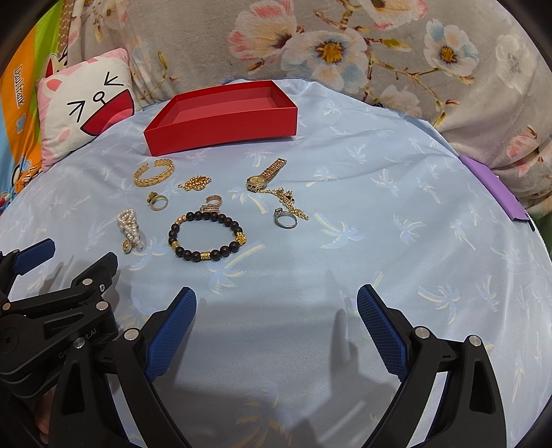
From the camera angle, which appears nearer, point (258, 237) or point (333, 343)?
point (333, 343)

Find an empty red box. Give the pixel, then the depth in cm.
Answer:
(220, 117), 27.0 cm

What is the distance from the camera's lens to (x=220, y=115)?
0.879 ft

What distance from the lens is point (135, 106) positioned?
1.538ft

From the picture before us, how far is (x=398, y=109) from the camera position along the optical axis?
44.3 centimetres

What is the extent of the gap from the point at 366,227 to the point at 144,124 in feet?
1.69

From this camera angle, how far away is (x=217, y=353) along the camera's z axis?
0.366ft

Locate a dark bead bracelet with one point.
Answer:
[206,236]

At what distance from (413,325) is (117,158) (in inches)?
18.80

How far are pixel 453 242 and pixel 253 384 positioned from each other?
0.797 feet

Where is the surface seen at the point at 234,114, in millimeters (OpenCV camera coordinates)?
(-62, -168, 271)

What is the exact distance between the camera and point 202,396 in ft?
0.30

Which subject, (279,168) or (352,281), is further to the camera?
(279,168)

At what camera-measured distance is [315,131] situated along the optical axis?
35.5cm

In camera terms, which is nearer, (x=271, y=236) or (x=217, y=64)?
(x=271, y=236)

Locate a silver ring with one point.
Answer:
[285, 219]

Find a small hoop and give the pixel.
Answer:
(212, 203)

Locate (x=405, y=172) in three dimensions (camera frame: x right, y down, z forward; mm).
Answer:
(194, -89, 273)

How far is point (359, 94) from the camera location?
1.484 ft

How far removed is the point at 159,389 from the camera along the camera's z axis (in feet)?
0.29

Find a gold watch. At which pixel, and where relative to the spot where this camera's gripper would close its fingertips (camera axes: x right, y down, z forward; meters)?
[265, 175], offset (-0.015, -0.103, 0.118)

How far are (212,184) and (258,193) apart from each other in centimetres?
5.7
